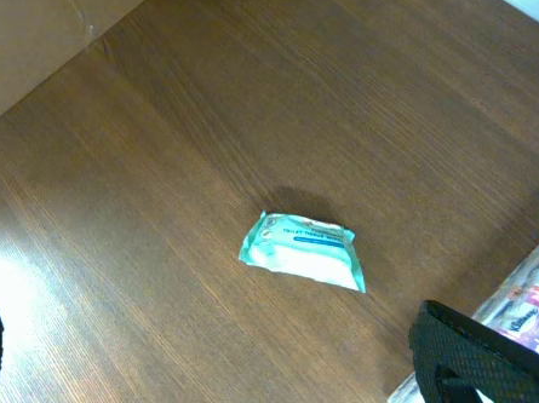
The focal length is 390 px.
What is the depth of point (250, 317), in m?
0.421
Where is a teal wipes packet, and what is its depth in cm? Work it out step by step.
Pixel: (299, 246)
Opposite edges: (247, 234), (357, 260)
Apparent size = √((357 − 247)² + (260 − 234)²) = 113 px
True size ≈ 11.2 cm
Depth = focal length × true size / apparent size = 390 × 11.2 / 113 = 38.7 cm
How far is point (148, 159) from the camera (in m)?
0.486
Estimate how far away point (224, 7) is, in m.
0.541
